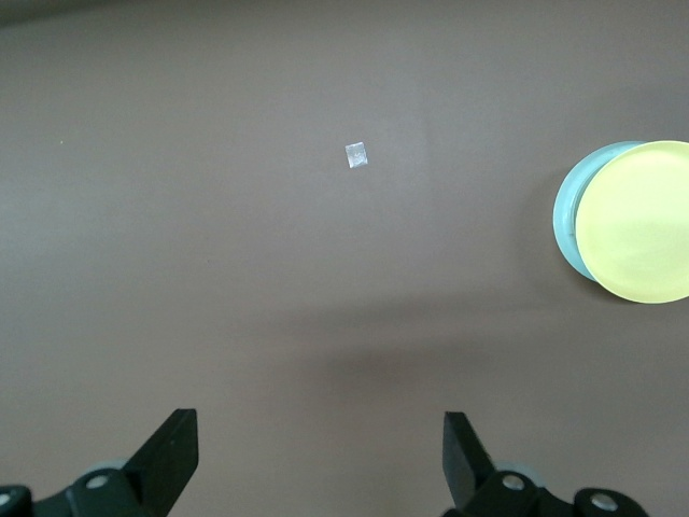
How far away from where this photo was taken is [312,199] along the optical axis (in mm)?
556

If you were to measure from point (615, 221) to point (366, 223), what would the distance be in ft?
0.99

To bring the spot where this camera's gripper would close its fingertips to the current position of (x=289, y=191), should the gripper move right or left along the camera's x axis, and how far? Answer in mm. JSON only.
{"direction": "left", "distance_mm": 68}

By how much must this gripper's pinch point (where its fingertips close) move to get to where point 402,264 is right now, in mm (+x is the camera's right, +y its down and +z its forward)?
(82, -61, 389)

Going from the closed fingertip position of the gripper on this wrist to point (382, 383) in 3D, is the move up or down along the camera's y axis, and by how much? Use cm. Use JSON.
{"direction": "down", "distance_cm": 10.4}

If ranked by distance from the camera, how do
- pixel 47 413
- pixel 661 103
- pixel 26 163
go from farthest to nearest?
pixel 47 413
pixel 26 163
pixel 661 103

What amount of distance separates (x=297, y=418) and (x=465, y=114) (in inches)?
18.47

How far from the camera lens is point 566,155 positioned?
0.52 metres

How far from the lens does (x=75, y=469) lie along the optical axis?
0.64m

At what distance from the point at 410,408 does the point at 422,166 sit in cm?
32.7

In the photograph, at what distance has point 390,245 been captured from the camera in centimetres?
55.2

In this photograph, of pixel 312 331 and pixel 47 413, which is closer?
pixel 312 331

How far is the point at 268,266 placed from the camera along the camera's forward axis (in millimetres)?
572

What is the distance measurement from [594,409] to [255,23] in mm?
675

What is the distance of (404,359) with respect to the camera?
567mm

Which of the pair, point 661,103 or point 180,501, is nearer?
point 661,103

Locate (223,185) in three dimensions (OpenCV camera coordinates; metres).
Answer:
(-0.169, -0.105, 0.567)

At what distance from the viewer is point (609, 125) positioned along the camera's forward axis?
1.668 feet

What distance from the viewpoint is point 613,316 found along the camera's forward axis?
53.2 centimetres

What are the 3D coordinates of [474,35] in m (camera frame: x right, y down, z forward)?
(0.156, -0.282, 0.512)

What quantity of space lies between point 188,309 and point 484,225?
42.2 cm

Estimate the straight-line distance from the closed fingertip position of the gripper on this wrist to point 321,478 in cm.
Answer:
50.3

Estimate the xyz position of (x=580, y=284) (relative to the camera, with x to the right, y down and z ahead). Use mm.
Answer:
(299, 28, 533)

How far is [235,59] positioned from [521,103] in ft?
1.22

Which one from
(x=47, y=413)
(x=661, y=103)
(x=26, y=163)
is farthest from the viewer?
(x=47, y=413)

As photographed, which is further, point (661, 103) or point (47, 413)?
point (47, 413)

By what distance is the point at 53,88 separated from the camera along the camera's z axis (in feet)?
1.89
